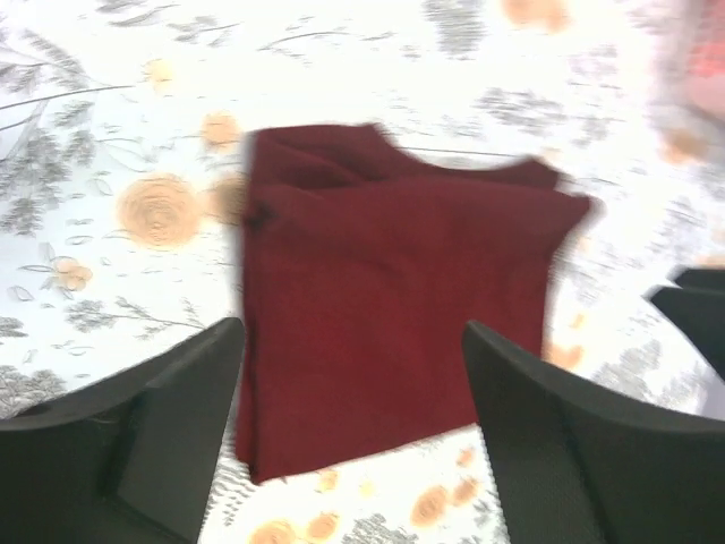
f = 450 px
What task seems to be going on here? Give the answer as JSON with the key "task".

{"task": "folding a piece of cloth"}

distance from point (377, 405) to the maroon t-shirt at (385, 295), in centimetres?

7.7

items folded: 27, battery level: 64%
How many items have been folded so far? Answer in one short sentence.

27 items have been folded so far.

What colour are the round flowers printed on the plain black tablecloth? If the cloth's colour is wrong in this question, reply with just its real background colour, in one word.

White

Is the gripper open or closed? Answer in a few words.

It is open.

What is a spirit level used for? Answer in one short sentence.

It is used to check whether a surface is level or upright.

